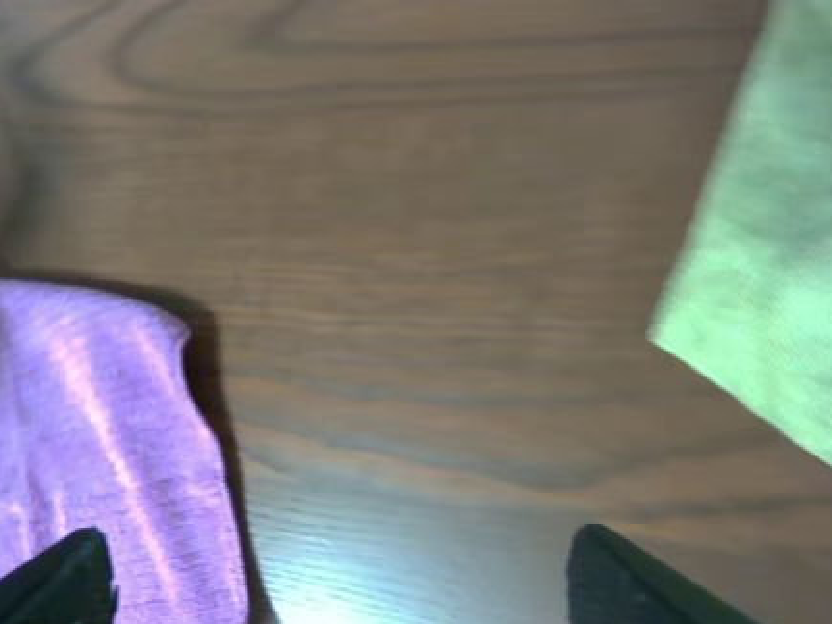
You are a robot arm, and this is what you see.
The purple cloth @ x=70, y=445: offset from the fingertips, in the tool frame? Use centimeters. left 16.2 cm, down 14.4 cm, forward 24.9 cm
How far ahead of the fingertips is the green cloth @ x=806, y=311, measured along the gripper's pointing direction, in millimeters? 130 mm
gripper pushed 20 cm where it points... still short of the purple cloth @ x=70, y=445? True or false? true
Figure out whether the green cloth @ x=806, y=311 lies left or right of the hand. right
